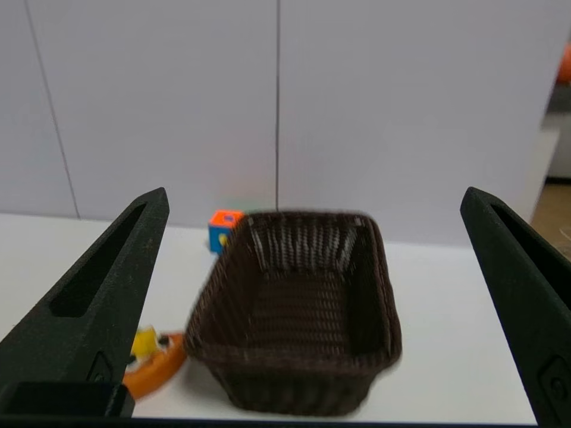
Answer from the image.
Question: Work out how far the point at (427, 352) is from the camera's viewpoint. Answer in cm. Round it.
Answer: 48cm.

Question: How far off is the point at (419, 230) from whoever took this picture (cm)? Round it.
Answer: 70cm.

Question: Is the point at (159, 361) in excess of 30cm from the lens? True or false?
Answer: True.

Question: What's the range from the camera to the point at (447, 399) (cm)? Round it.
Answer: 42cm.

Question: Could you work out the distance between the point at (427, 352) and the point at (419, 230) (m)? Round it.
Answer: 0.27m.

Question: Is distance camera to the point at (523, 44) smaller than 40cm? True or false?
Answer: False.

